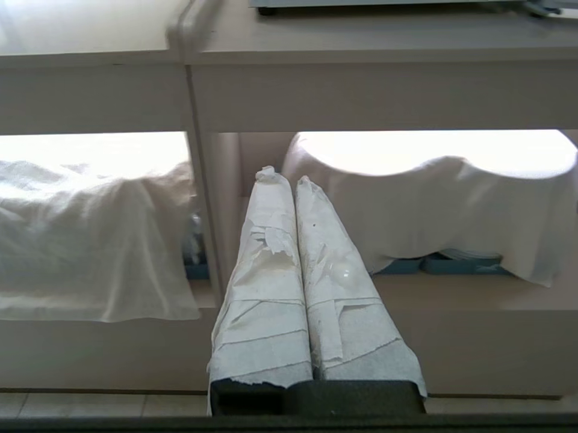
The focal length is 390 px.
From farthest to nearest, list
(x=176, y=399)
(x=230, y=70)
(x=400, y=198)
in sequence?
1. (x=176, y=399)
2. (x=400, y=198)
3. (x=230, y=70)

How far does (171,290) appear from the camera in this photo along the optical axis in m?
0.752

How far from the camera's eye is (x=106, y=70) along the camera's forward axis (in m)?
0.436

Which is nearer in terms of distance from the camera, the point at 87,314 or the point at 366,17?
the point at 366,17

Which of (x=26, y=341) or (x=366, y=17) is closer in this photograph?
(x=366, y=17)

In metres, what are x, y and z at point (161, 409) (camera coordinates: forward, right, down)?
(1.002, -0.337, 0.509)

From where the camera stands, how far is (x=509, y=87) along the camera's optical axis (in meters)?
0.471

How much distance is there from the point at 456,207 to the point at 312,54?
1.424 ft

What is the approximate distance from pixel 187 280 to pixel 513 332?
68.5 cm

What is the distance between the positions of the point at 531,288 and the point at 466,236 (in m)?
0.203

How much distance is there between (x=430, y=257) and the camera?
32.54 inches

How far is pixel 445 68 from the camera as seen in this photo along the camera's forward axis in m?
0.452

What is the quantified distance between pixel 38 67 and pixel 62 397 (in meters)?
0.941

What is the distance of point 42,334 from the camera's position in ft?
2.642

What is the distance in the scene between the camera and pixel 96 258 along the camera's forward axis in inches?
29.23

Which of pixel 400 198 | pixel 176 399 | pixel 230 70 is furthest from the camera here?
pixel 176 399

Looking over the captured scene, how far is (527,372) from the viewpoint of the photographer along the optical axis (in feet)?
3.152

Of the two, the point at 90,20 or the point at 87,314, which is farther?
the point at 87,314

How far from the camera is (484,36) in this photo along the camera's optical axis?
0.463 metres

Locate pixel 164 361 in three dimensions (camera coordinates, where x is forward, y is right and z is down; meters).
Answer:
(0.900, -0.294, 0.342)

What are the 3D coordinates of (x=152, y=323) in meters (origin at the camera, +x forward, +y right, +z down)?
(0.794, -0.285, 0.224)

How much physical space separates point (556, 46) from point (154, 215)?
634 millimetres

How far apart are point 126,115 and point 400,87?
0.336 metres
